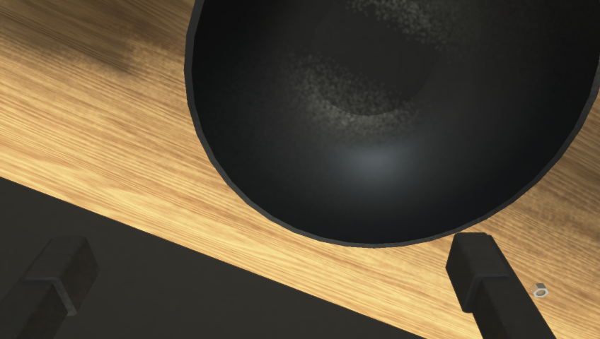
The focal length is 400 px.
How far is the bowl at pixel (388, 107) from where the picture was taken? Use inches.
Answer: 8.6
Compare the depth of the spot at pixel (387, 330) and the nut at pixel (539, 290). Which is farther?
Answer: spot at pixel (387, 330)
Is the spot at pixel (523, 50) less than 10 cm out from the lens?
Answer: No.
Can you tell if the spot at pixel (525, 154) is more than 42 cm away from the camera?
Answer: No.
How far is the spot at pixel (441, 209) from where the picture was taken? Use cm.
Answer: 20.4
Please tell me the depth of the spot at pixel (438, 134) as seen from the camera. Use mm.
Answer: 215
